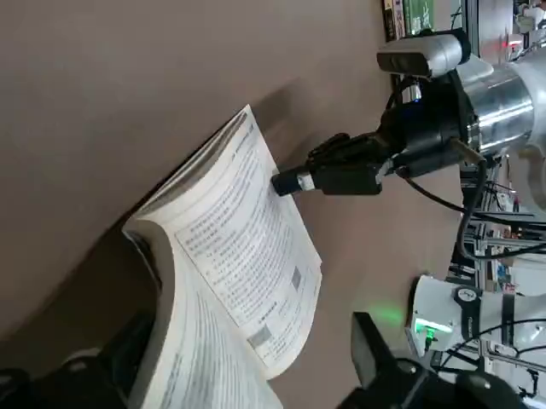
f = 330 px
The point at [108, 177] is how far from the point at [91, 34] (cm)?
Looks like 9 cm.
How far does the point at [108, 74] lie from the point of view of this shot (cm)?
22 cm or so.
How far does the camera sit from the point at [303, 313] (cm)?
Maybe 37 cm.
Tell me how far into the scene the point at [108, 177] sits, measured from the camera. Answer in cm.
Its depth is about 22 cm.
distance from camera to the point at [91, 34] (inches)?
Depth: 8 in.
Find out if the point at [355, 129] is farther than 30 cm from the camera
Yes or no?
yes
